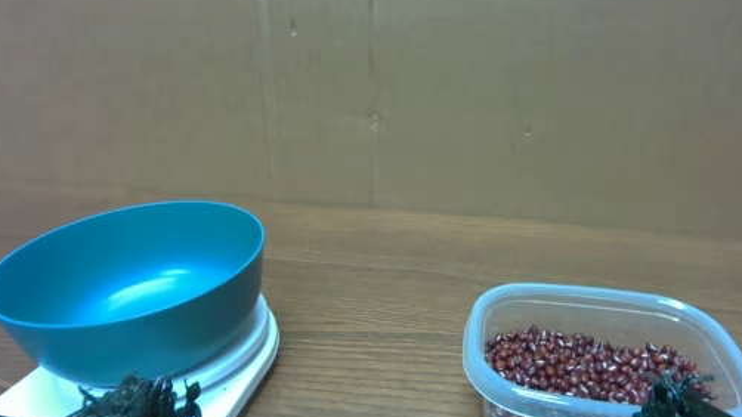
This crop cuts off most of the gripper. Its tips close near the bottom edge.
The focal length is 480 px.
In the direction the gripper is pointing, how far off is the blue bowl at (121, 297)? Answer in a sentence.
Looking down the gripper's axis, the fingertips are behind the blue bowl at (121, 297) by 24.6 cm.

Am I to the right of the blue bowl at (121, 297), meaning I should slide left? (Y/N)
Y

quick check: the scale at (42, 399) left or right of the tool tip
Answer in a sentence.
To center on the scale at (42, 399), the arm must translate left.

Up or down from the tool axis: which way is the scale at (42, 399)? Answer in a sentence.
To aim directly at the scale at (42, 399), the end effector must shift, in its own frame, down.

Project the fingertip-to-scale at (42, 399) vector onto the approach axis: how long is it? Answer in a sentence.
Projected onto the approach axis, the distance from the fingertips to the scale at (42, 399) comes to 16.0 cm.

